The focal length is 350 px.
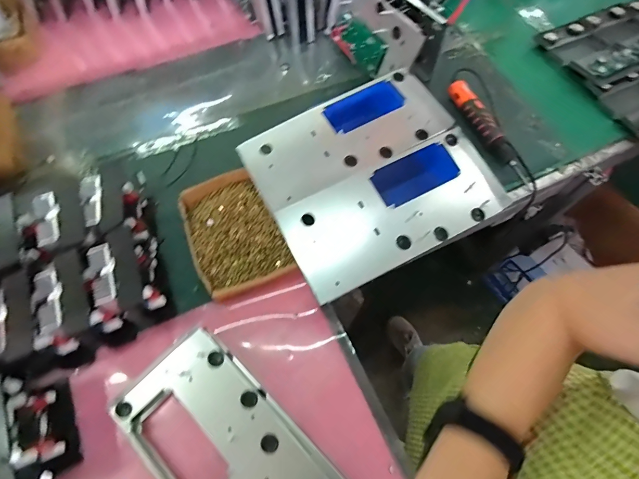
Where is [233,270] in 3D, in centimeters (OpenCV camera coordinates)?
(-15.3, 5.6, 62.6)

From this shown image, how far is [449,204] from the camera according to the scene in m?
0.63

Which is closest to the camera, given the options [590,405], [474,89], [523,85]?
[590,405]

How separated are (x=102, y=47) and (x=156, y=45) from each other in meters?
0.17

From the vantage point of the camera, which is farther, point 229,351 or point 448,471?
point 229,351

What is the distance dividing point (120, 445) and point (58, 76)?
95.7 centimetres

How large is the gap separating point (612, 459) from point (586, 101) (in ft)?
2.86

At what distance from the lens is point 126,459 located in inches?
22.13

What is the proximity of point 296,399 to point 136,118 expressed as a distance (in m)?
0.72

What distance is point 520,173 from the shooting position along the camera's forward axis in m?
0.73

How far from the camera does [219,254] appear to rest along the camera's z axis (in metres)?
0.64

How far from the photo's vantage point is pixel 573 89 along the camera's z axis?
0.85 m

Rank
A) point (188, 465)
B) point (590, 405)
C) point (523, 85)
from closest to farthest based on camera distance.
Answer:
1. point (590, 405)
2. point (188, 465)
3. point (523, 85)

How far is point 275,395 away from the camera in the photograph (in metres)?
0.55

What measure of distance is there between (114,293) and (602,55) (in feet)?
3.79

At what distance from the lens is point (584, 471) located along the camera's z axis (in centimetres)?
25.0

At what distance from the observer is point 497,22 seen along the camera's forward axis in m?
0.96

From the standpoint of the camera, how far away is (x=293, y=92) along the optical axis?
1003 mm

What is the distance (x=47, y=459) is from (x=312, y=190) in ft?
1.83

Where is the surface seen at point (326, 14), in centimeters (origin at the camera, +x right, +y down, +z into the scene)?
(1.7, -57.7, 90.2)

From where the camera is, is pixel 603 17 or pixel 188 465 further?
pixel 603 17

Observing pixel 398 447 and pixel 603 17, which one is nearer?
pixel 398 447

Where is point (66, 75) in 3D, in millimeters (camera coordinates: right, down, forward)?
(-710, -459, 987)
